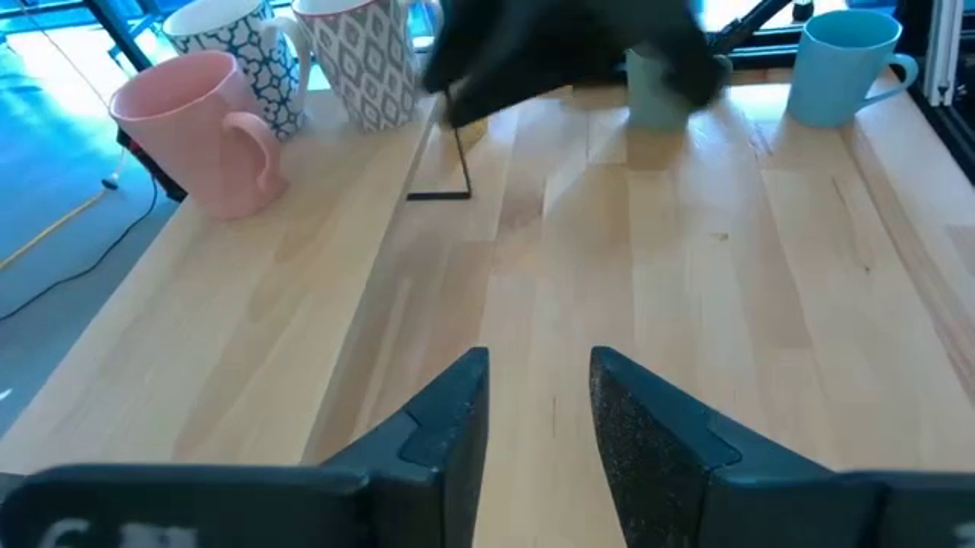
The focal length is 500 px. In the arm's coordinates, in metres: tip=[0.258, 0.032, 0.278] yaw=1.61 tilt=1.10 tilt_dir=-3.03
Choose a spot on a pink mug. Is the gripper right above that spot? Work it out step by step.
Pink mug: at (163, 96)
Spot straight below the gripper: below the image
Error right in the image ≈ -0.263 m
Error up in the image ≈ 0.284 m
Image right, in the arm's axes = (cos(yaw), sin(yaw)) = (cos(1.61), sin(1.61)) = (-0.039, 0.999)
Image up, in the arm's axes = (-sin(yaw), cos(yaw)) = (-0.999, -0.039)
Move = error right × image right + error up × image up = -0.263 × (-0.039, 0.999) + 0.284 × (-0.999, -0.039) = (-0.273, -0.274) m
New position = tip + move = (0.258, 0.032) + (-0.273, -0.274) = (-0.015, -0.242) m
Distance to move = √((-0.273)² + (-0.274)²) = 0.387 m
Lined up (within 0.02 m)? 0.387 ≥ 0.02, so no
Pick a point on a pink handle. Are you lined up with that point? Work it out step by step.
Pink handle: at (238, 121)
Spot straight below the gripper: below the image
Error right in the image ≈ -0.194 m
Error up in the image ≈ 0.245 m
Image right, in the arm's axes = (cos(yaw), sin(yaw)) = (cos(1.61), sin(1.61)) = (-0.039, 0.999)
Image up, in the arm's axes = (-sin(yaw), cos(yaw)) = (-0.999, -0.039)
Move = error right × image right + error up × image up = -0.194 × (-0.039, 0.999) + 0.245 × (-0.999, -0.039) = (-0.237, -0.203) m
New position = tip + move = (0.258, 0.032) + (-0.237, -0.203) = (0.021, -0.171) m
Distance to move = √((-0.237)² + (-0.203)²) = 0.312 m
Lined up (within 0.02 m)? 0.312 ≥ 0.02, so no
